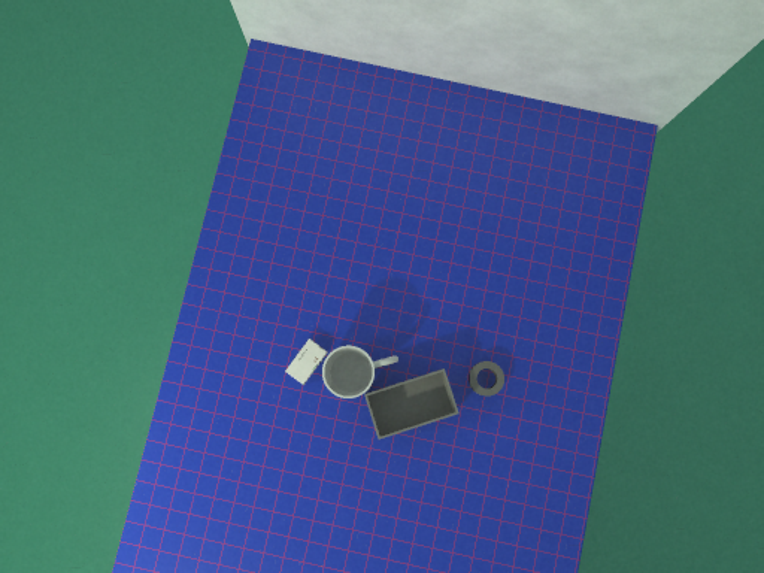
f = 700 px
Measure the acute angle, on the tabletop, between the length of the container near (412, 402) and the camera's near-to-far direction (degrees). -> 71°
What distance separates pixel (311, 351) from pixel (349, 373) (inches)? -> 2.8 in
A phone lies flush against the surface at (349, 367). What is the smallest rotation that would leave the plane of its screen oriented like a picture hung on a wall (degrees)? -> 90°
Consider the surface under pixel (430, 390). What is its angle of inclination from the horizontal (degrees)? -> 0°
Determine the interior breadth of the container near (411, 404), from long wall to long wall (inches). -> 2.5 in
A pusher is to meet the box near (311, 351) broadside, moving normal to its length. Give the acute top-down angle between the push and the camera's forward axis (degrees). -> 54°
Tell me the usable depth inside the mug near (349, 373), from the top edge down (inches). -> 2.9 in
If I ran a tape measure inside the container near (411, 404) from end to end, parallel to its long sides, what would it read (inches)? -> 4.8 in
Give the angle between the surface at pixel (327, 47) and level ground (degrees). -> 89°
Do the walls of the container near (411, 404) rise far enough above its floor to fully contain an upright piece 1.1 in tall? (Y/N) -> Y
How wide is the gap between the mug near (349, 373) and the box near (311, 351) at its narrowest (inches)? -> 0.5 in
